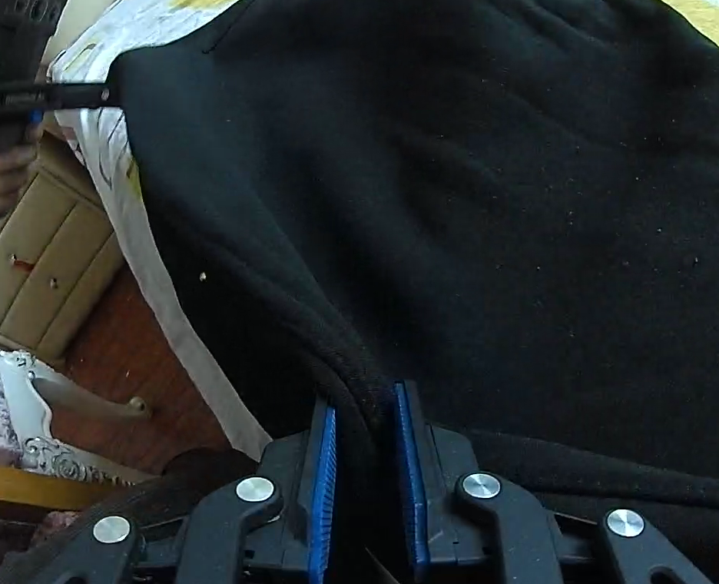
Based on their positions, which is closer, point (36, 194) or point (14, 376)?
point (14, 376)

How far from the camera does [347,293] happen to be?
15.4 cm

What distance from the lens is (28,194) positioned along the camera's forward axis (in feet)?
2.73

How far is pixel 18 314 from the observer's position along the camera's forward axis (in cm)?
94.6

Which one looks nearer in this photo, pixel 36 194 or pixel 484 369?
pixel 484 369

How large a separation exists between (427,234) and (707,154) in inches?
3.86

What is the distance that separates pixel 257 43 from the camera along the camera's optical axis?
0.26 metres

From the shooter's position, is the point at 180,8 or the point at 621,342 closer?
the point at 621,342

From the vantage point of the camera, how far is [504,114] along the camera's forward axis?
150 mm

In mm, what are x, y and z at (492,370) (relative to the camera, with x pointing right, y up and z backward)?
(36, -22, -125)

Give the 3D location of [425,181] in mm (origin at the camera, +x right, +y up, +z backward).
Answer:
(23, 37, -158)

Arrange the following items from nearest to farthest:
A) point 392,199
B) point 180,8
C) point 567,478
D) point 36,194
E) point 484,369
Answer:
point 567,478 → point 484,369 → point 392,199 → point 180,8 → point 36,194

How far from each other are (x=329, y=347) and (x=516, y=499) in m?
0.06

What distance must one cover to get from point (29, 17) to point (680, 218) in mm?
381

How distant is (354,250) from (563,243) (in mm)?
68

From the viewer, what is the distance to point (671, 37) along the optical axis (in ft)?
0.42

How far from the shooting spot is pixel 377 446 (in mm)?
106

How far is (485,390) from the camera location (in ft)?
0.41

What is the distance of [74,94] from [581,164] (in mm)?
270

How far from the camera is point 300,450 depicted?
9.2 centimetres

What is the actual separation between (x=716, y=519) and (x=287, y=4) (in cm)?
31.5

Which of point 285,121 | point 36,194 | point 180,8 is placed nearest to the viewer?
point 285,121

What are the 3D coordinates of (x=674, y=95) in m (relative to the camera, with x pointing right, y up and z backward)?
(0.108, 0.067, -0.126)
